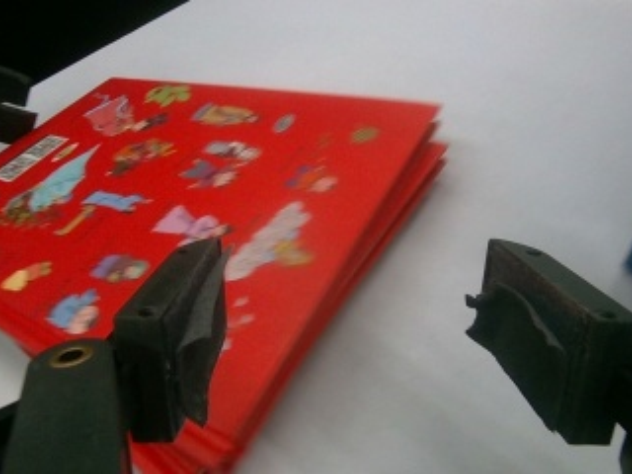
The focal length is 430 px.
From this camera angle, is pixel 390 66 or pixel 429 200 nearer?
pixel 429 200

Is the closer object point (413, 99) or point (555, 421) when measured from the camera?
point (555, 421)

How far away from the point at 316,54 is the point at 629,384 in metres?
0.32

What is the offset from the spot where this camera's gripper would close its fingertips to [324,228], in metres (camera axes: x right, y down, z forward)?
(-0.004, -0.012, 0.067)

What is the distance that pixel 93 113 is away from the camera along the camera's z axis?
0.28 meters

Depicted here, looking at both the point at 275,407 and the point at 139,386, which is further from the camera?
the point at 275,407

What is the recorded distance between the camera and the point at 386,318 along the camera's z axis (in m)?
0.17

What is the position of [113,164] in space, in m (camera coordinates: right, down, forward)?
(-0.113, -0.040, 0.237)

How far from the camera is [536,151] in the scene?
8.59 inches

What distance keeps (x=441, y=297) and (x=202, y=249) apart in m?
0.12

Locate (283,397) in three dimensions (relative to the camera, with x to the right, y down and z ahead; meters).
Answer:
(-0.012, 0.060, 0.158)

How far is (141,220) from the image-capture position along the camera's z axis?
20.3cm

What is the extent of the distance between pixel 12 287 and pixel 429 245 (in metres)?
0.19

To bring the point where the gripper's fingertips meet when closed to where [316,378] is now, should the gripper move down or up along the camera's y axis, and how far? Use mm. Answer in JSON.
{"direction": "down", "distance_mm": 45}

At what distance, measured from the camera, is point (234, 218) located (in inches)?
7.62

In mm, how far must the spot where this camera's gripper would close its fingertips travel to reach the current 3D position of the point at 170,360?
55

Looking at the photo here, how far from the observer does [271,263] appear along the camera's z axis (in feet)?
0.57

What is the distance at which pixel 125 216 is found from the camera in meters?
0.21

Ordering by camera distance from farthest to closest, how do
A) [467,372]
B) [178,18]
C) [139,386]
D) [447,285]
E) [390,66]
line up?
[178,18] > [390,66] > [447,285] > [467,372] > [139,386]

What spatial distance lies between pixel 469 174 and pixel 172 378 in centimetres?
18.6

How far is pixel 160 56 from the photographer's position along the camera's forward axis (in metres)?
0.40

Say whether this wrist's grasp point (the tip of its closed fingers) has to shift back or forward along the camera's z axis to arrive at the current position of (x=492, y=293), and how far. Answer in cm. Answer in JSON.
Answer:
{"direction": "back", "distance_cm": 2.0}

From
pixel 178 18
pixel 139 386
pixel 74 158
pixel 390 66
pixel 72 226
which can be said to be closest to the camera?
pixel 139 386

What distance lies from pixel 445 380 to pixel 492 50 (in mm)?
237

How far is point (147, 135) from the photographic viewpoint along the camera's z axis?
0.25 metres

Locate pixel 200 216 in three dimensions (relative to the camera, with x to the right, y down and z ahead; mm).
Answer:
(-53, -10, 198)

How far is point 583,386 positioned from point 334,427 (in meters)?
0.10
